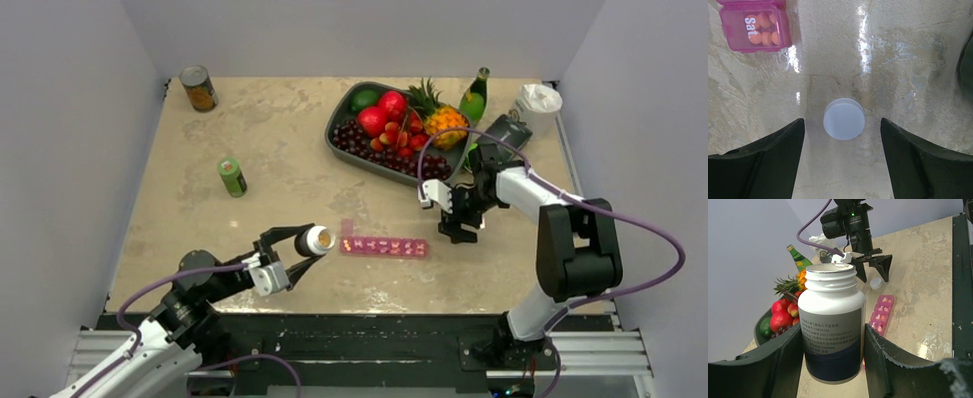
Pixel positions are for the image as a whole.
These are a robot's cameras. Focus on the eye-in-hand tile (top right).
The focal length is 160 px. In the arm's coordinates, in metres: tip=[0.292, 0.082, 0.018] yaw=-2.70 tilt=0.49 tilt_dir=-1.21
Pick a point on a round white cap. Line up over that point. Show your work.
Round white cap: at (843, 118)
Going straight down, the gripper lands at: (842, 121)
Offset right in the image ≈ 0.002 m
Offset up in the image ≈ 0.004 m
Image right, in the arm's axes = (cos(yaw), sin(yaw)) = (cos(-2.70), sin(-2.70)) = (-0.904, -0.427)
Image up, in the arm's axes = (-sin(yaw), cos(yaw)) = (0.427, -0.904)
Move = offset right · image right + offset up · image up = 0.002 · (-0.904, -0.427) + 0.004 · (0.427, -0.904) = (0.000, -0.004) m
New position = tip + move = (0.292, 0.082) + (0.000, -0.004) = (0.292, 0.078) m
Length of the move = √(0.000² + (-0.004)²) = 0.004 m
Lined up before moving (within 0.02 m)? 0.004 < 0.02, so yes
